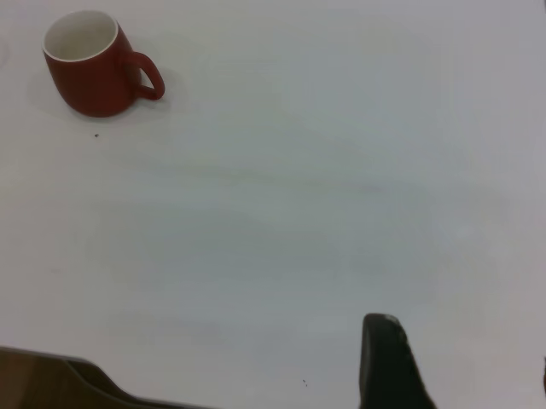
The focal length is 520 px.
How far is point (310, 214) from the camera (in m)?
0.534
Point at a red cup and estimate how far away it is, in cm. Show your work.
Pixel: (90, 67)
Edges: (53, 80), (131, 49)
Size in the image = √((131 - 53)² + (80 - 49)²) = 84 px
True size ≈ 9.3 cm
Distance from the camera = focal length · true size / size in the image = 520 · 9.3 / 84 = 57.6 cm
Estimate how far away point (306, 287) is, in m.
0.495
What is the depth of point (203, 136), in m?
0.588
